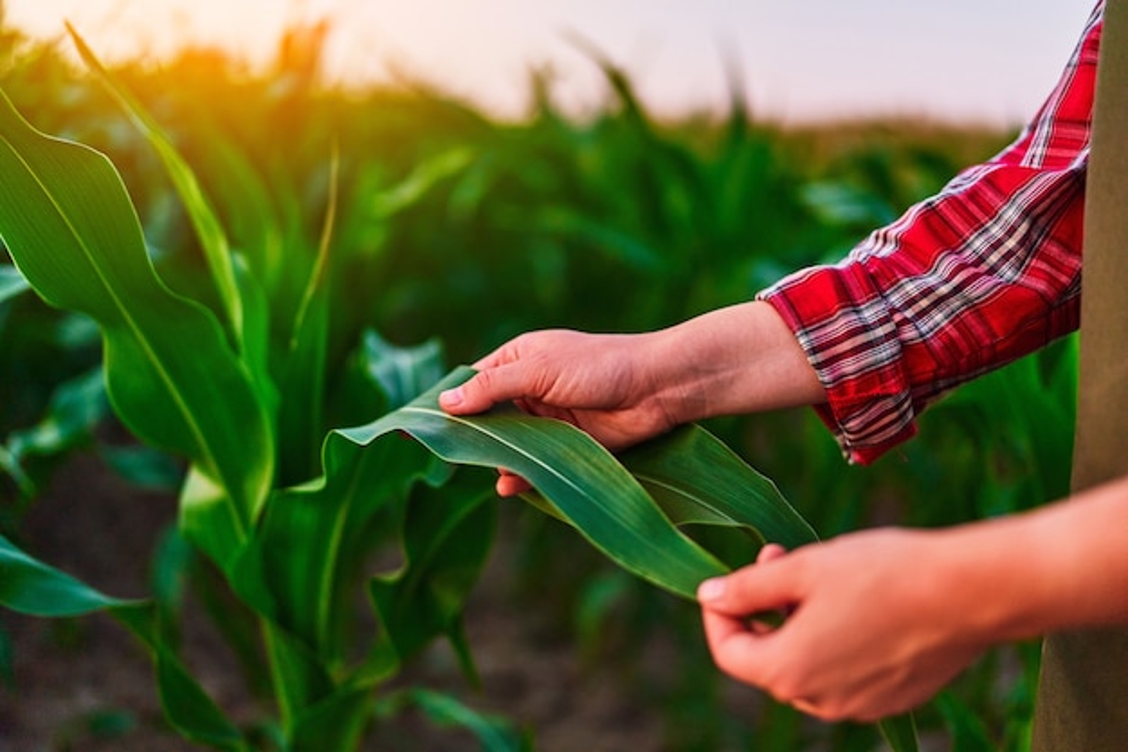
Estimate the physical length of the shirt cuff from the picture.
Around 0.4 feet
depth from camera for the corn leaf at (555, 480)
Around 3.9 feet
